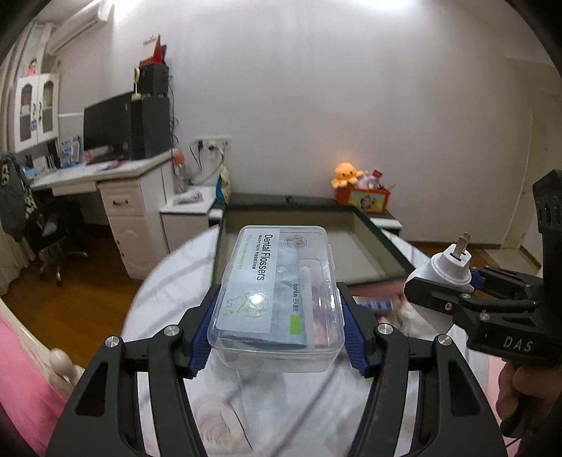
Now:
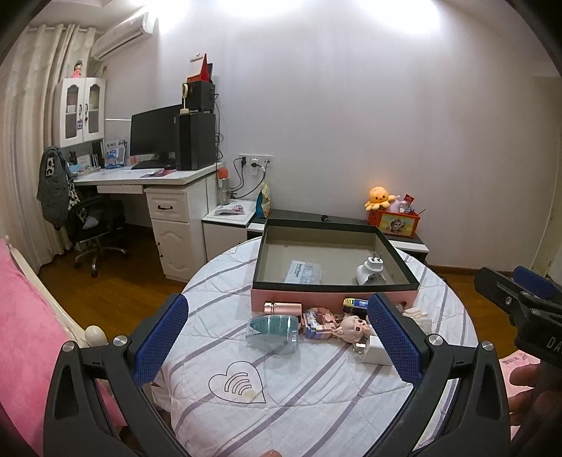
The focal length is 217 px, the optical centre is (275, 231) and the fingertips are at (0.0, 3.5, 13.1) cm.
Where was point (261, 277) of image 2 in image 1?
[221, 274]
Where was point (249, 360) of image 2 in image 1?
[221, 397]
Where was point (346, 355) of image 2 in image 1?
[341, 372]
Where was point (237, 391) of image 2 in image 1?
[213, 438]
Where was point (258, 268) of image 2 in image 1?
[217, 265]
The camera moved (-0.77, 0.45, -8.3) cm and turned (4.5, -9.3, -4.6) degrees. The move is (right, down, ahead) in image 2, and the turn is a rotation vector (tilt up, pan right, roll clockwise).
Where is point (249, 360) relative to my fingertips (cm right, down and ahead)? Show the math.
Match in image 1: (221, 397)
Lens distortion: too large to triangulate
Depth: about 23.8 cm
Right of the camera: about -3.4 cm
Down from the camera: about 16.3 cm
Offset = (right, down, depth) - fingertips = (-3.4, 16.3, 23.8) - (0.0, 3.5, 13.1) = (-3.4, 12.8, 10.7) cm
Between the fingers? no
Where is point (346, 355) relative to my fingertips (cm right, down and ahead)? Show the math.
Match in image 1: (341, 372)
Lens distortion: too large to triangulate
Depth: about 25.0 cm
Right of the camera: about 9.6 cm
Down from the camera: about 16.8 cm
Offset = (right, down, depth) - fingertips = (9.6, 16.8, 25.0) - (0.0, 3.5, 13.1) = (9.6, 13.3, 11.9) cm
Between the fingers? no
